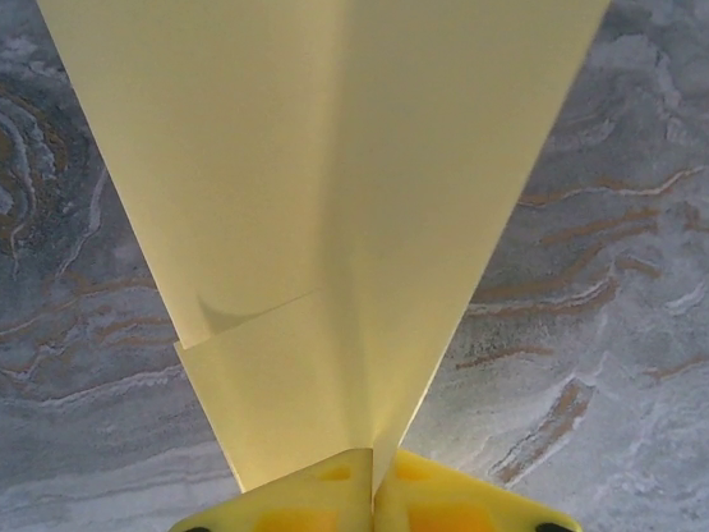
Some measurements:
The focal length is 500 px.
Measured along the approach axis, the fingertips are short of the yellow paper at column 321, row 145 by 1.3 inches.
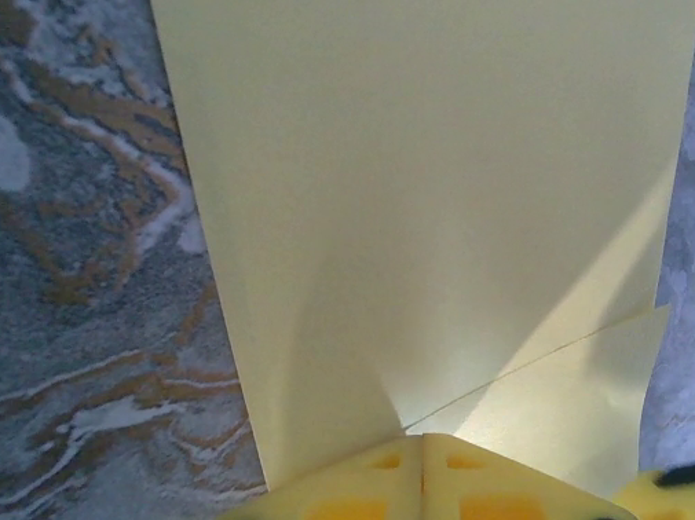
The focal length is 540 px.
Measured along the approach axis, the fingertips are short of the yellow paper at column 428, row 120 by 0.5 inches.
